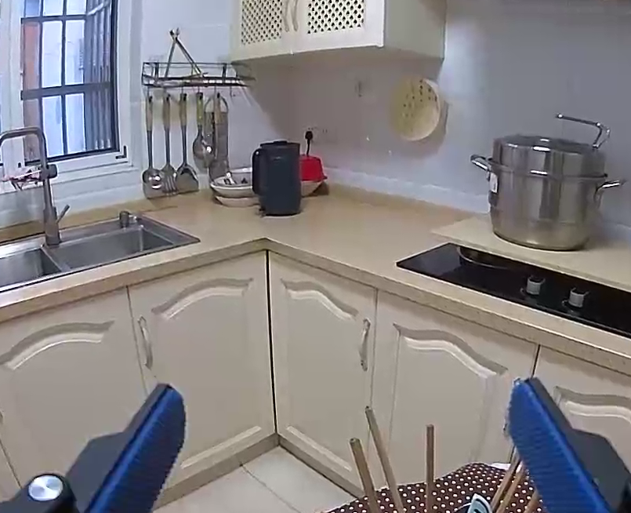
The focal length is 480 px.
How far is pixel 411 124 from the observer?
4.833 feet

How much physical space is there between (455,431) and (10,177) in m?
1.471

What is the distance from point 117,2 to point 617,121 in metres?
1.587

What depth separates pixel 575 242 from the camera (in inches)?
39.07

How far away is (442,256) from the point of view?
117.4cm

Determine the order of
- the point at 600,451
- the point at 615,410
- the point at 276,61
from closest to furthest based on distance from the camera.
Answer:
1. the point at 600,451
2. the point at 615,410
3. the point at 276,61

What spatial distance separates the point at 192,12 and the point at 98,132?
552 mm

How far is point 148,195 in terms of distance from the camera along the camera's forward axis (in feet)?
5.578

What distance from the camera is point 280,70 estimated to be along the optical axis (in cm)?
182.7

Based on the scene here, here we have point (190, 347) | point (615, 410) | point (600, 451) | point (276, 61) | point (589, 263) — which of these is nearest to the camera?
point (600, 451)

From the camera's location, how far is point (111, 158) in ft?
5.281

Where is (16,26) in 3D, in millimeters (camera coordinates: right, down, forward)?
(-997, -752, 1233)

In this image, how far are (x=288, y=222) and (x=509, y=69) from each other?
807 mm

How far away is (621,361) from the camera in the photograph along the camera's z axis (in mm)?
712

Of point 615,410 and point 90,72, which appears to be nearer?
point 615,410

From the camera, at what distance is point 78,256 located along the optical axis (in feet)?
3.979

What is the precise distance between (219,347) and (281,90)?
107.0 cm

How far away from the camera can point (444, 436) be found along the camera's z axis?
42.47 inches

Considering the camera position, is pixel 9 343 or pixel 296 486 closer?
pixel 9 343

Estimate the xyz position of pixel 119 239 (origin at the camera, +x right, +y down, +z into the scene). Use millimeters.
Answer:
(-583, -50, 1352)

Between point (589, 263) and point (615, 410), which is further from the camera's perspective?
point (589, 263)

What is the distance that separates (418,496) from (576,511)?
0.606 meters

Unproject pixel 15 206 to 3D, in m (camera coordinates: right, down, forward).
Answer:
(-0.994, -0.164, 1.367)
